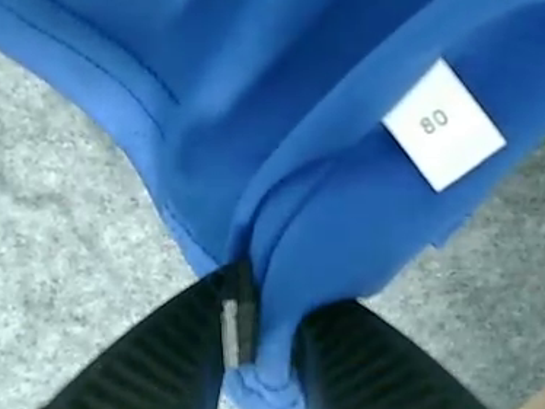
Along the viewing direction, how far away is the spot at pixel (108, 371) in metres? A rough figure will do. 0.10 meters
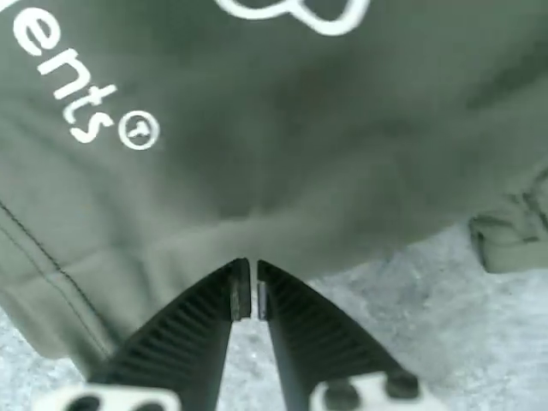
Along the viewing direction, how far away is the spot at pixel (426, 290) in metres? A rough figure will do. 0.18 meters
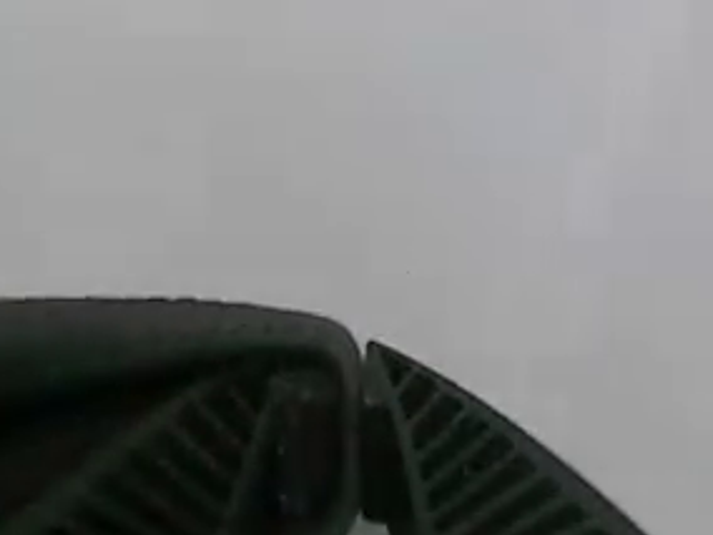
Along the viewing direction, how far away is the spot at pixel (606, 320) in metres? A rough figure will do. 0.69 meters
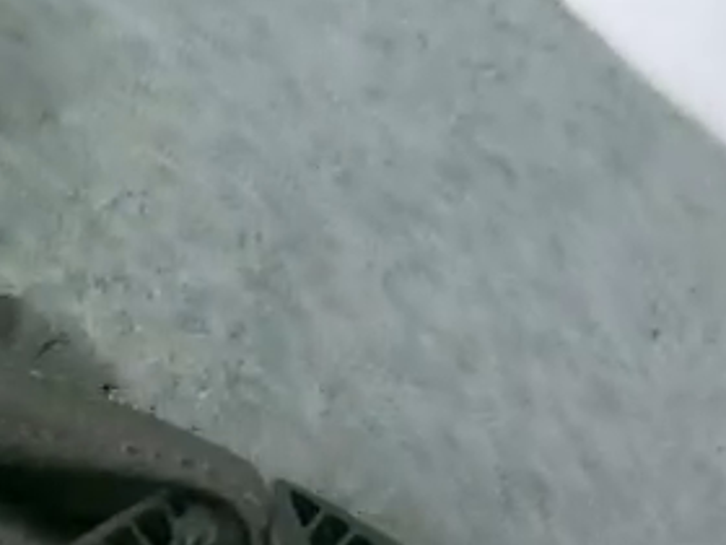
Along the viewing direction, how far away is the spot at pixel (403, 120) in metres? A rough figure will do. 0.44 meters
